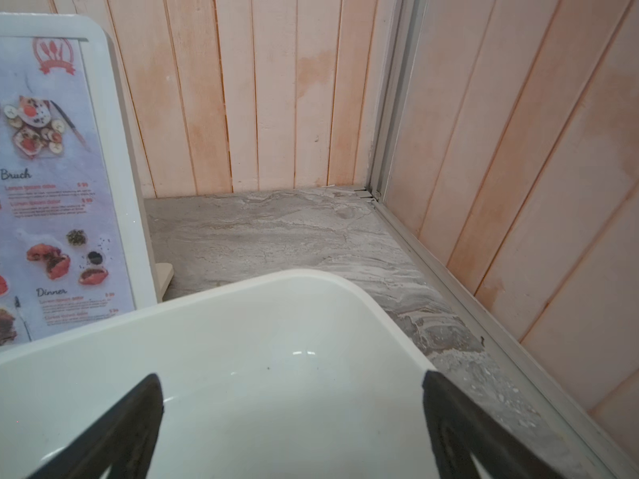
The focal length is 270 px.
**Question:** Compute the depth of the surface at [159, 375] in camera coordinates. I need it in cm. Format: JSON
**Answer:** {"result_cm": 17.2}

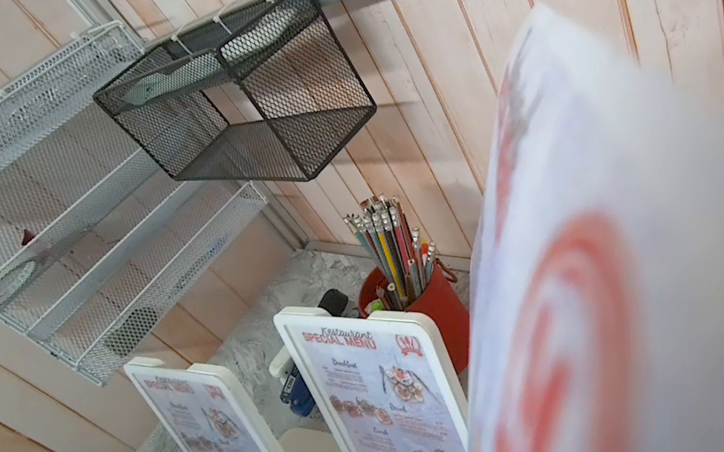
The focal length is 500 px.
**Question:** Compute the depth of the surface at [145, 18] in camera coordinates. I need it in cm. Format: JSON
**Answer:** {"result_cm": 78.7}

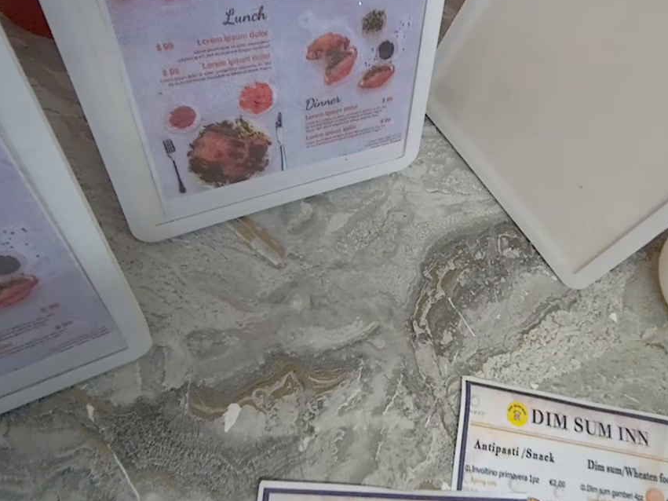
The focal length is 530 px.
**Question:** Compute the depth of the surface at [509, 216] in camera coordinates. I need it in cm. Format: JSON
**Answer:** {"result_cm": 33.1}

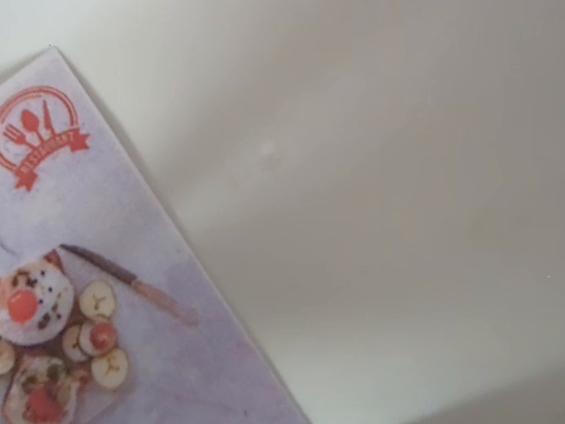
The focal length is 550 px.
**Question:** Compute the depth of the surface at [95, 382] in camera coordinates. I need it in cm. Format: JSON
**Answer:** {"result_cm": 10.3}

